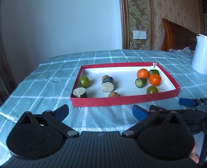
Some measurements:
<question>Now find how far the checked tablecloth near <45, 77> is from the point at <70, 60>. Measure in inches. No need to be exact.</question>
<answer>Approx. 8 in.</answer>
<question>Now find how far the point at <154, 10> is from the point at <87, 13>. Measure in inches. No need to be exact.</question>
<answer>Approx. 31 in.</answer>
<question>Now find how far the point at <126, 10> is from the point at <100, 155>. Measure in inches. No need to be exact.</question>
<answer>Approx. 38 in.</answer>
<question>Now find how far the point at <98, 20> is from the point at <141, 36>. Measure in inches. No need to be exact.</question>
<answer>Approx. 18 in.</answer>
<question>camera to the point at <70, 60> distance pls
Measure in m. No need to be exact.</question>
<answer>Approx. 0.54 m.</answer>
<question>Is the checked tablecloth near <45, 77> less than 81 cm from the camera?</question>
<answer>Yes.</answer>
